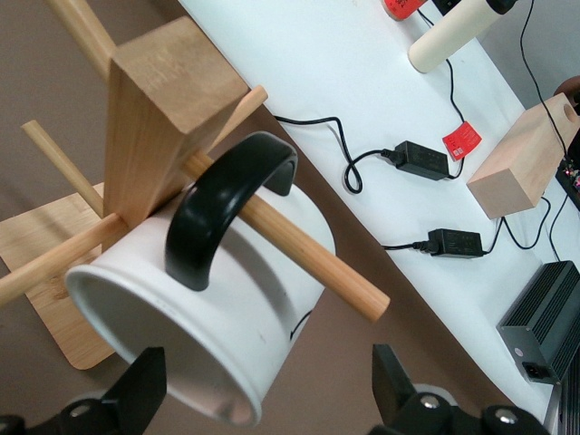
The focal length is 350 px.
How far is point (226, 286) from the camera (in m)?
0.120
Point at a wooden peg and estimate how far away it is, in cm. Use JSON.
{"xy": [33, 129], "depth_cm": 21.6}
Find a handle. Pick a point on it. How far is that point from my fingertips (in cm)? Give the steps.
Where the fingertips would meet: at (270, 354), depth ~ 16.4 cm
Handle: at (263, 159), depth ~ 11.1 cm
Forward = object depth - fingertip depth = 11.1 - 16.4 = -5.3 cm
Right of the fingertips ~ 0.1 cm
Down from the fingertips ~ -8.2 cm
Straight-line distance = sqrt(forward**2 + right**2 + down**2) = sqrt((-5.3)**2 + 0.1**2 + (-8.2)**2) = 9.8 cm
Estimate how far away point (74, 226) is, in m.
0.355
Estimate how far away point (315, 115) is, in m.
0.572
